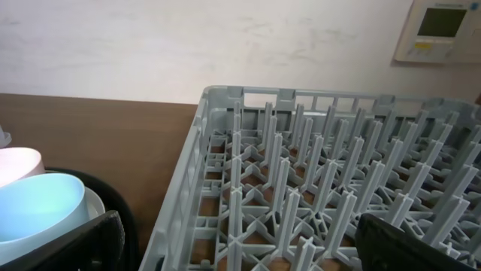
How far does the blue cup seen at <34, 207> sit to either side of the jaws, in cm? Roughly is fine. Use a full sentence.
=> Lining my fingers up with the blue cup seen at <34, 207> takes a sideways move of 18 centimeters to the left.
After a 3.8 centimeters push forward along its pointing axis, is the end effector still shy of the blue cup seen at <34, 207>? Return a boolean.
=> True
